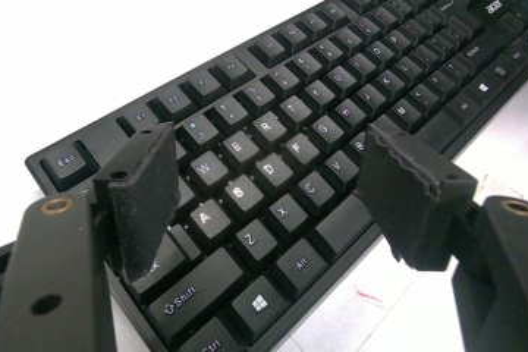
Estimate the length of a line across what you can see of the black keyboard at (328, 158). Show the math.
Real span ≈ 12.9 cm
Opposite edges: (262, 34), (373, 241)
Span in pixels = sqrt((373 - 262)^2 + (241 - 34)^2) = 235 px
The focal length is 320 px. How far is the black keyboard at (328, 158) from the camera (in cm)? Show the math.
Depth = focal length * real span / span in pixels = 320 * 12.9 / 235 = 17.6 cm
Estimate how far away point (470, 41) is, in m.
0.22
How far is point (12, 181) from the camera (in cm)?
15.2
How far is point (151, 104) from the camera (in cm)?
15.9
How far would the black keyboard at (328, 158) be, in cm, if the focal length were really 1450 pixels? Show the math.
Depth = focal length * real span / span in pixels = 1450 * 12.9 / 235 = 79.6 cm
